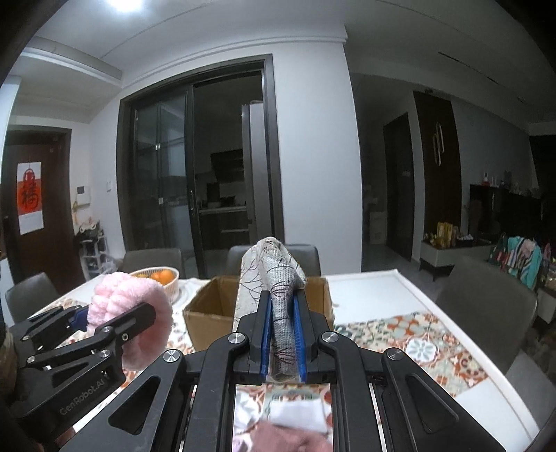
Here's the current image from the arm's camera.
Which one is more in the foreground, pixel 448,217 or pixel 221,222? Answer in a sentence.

Pixel 448,217 sits closer.

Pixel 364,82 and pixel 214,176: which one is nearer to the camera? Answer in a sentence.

Pixel 364,82 is closer.

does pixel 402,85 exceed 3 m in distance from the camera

No.

